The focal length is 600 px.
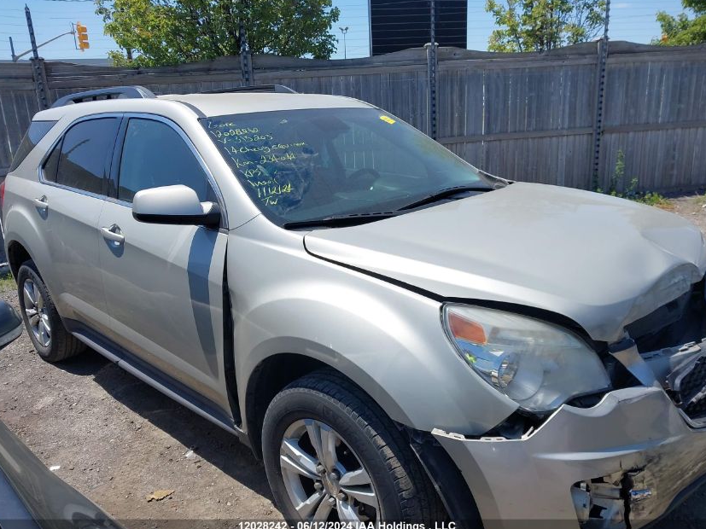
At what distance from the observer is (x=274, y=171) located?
2.83 m

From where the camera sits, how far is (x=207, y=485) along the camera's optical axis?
10.3 ft

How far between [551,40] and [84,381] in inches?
654

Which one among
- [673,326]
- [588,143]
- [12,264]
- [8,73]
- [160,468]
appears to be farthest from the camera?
[588,143]

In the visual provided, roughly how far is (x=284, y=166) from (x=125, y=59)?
50.6 ft

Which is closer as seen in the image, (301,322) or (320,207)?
(301,322)

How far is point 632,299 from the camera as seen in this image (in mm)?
2030

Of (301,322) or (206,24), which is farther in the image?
(206,24)

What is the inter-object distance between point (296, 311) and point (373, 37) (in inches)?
636

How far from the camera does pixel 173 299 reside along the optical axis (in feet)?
9.39

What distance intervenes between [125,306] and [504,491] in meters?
2.28

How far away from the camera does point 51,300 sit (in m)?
4.21

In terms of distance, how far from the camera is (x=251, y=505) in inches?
116

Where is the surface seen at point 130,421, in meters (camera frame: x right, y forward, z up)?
(-1.41, 3.81, -0.99)

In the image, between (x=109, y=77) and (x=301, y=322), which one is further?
(x=109, y=77)

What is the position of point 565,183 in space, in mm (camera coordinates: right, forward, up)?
(3515, 9962, 1335)

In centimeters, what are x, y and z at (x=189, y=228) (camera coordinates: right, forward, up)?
(-77, 281, 17)

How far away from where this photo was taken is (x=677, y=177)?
10.3 m

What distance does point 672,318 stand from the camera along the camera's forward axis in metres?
2.31

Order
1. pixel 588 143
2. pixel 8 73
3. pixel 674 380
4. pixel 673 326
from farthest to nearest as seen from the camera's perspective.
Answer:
pixel 588 143 > pixel 8 73 > pixel 673 326 > pixel 674 380

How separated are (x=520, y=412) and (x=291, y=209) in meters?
1.34

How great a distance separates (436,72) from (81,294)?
6.51m

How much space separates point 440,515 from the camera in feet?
6.57
